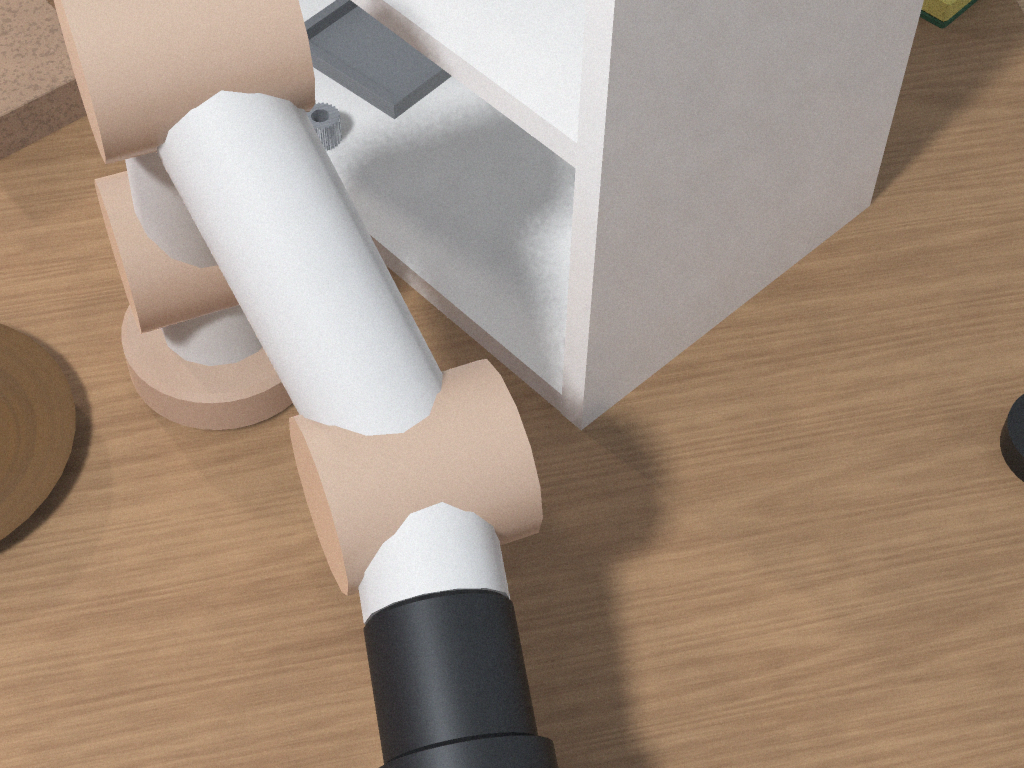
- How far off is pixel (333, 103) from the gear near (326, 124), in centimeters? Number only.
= 5
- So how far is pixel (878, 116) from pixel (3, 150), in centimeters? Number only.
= 59
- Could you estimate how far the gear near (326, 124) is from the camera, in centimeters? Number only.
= 113
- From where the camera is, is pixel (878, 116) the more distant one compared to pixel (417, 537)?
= yep
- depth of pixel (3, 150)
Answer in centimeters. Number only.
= 116
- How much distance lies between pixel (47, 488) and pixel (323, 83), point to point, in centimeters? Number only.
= 37
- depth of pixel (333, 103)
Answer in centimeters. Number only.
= 117
